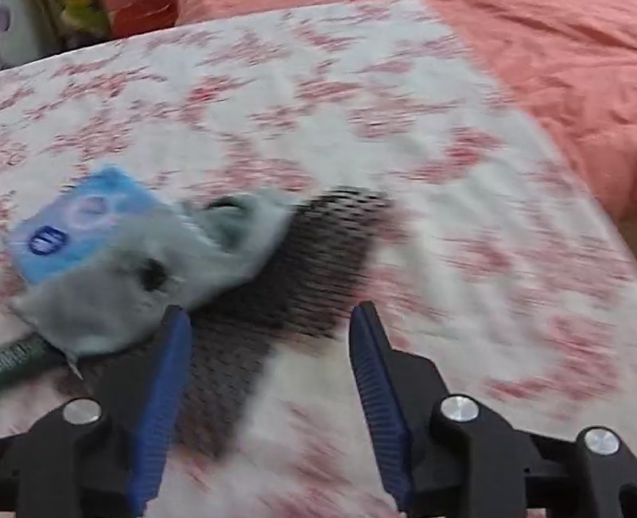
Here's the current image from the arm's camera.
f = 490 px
What's the camera depth reading for the point at (214, 297)? Roughly is fine.
=> 0.20 meters
what depth is the point at (316, 493) at
Roughly is fine.
=> 0.15 meters
How do the point at (234, 462) and the point at (1, 177) compare, which is closer to the camera?
=> the point at (234, 462)
i need the depth for the point at (96, 37)
Roughly is fine.
=> 2.00 meters
